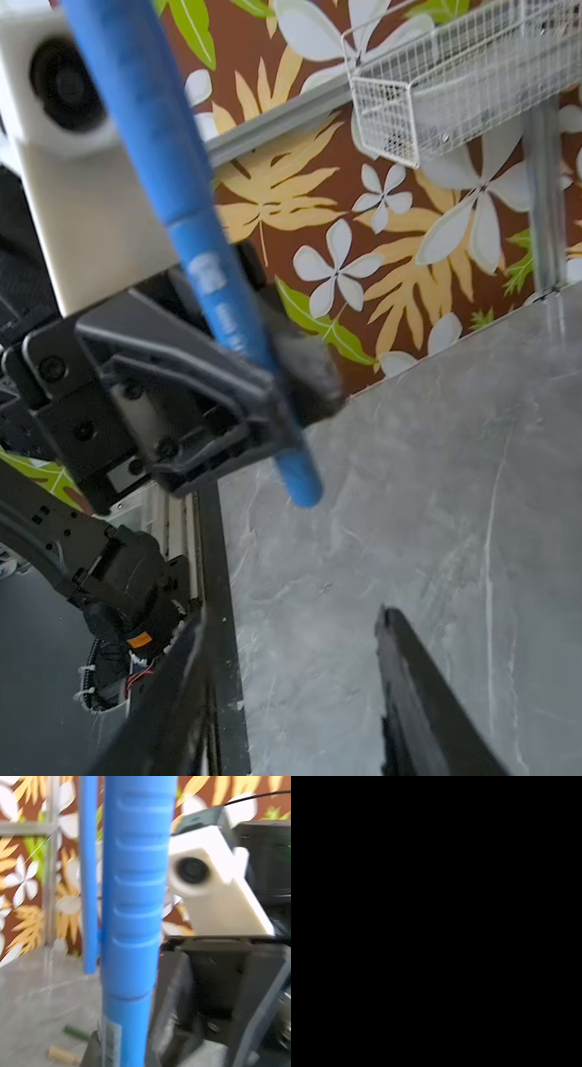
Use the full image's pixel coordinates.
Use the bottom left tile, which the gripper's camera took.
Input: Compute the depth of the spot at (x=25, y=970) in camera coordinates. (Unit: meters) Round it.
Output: Roughly 0.74 meters.
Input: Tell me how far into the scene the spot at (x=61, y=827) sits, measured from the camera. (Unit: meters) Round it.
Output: Roughly 0.79 meters.
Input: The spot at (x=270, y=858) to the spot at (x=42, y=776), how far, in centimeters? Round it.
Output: Roughly 73 centimeters.
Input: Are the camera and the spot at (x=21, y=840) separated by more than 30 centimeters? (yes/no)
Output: Yes.
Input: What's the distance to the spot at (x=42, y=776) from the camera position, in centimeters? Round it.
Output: Roughly 71 centimeters.
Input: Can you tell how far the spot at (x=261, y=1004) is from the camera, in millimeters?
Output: Roughly 135 millimeters.
